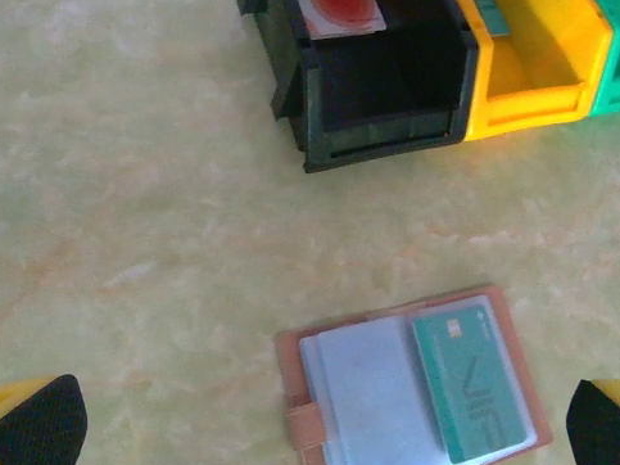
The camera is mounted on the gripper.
[request] how far away is the red disc at pixel (x=338, y=3) from the camera in this shot
Report lengths in millimeters. No need to be exact.
[reply] Roughly 381 mm.
[request] Can you tell how far the teal card at pixel (x=471, y=384) is from the camera, in millimeters? No need to be exact.
[reply] Roughly 311 mm.
[request] Report the depth value at the spot at (x=32, y=335). Report lengths in millimeters. No need to be exact.
[reply] Roughly 270 mm.
[request] Is the separation between the spot at (x=84, y=157) and the camera under 200 mm? (Y/N)
[reply] N.
[request] What's the camera depth reading for the spot at (x=370, y=220), in millimeters? No need to be exact.
[reply] Roughly 343 mm.
[request] Can you see whether the spot at (x=297, y=396) or the spot at (x=485, y=194) is farther from the camera?
[reply] The spot at (x=485, y=194).
